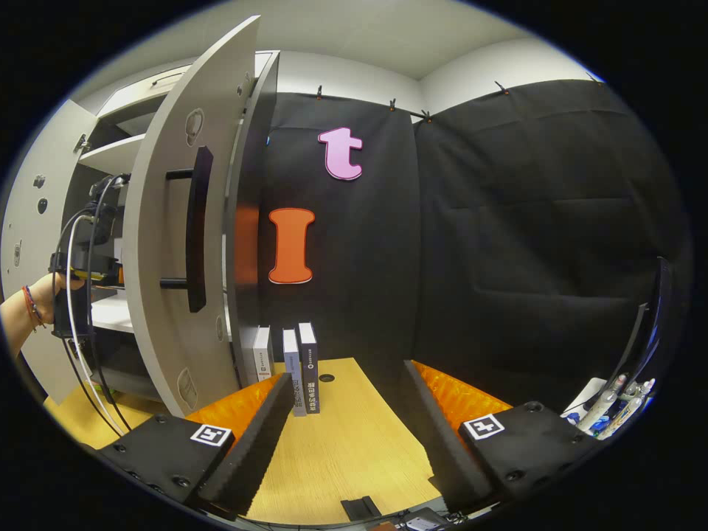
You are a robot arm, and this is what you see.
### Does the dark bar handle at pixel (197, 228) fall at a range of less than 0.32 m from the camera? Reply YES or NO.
YES

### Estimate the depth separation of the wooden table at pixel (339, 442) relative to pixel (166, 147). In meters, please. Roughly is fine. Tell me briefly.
By about 0.33 m.

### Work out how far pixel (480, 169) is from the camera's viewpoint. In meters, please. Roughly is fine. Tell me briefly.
Roughly 0.89 m.

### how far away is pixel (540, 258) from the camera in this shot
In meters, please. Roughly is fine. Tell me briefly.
Maybe 0.70 m.

